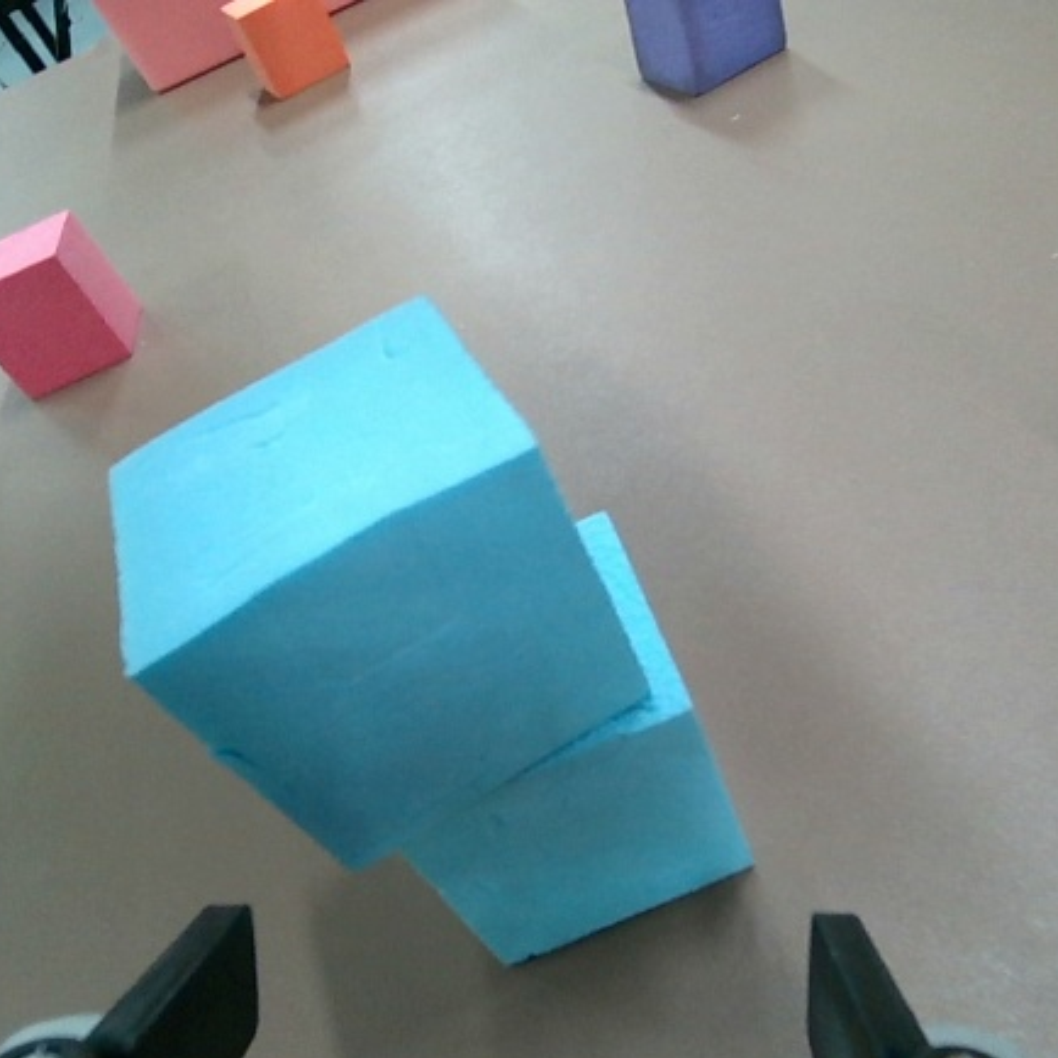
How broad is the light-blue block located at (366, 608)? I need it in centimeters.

6.1

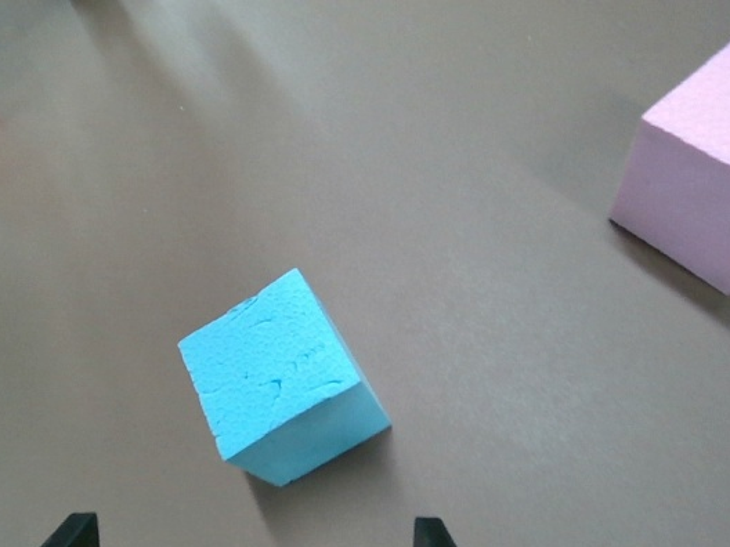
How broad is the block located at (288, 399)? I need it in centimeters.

6.1

